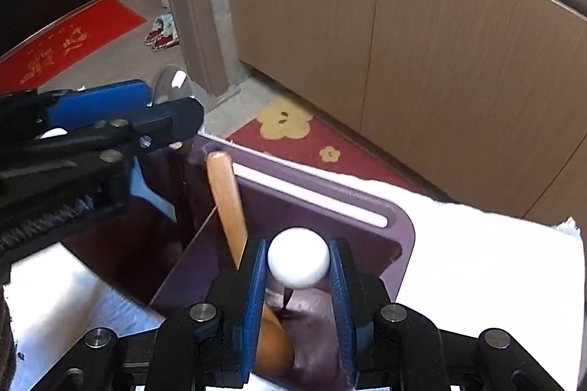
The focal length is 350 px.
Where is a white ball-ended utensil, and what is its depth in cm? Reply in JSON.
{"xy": [298, 256], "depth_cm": 10.7}
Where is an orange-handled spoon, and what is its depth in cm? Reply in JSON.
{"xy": [229, 207], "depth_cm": 16.5}
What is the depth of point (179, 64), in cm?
129.2
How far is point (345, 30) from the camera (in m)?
0.703
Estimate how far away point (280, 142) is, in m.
1.014
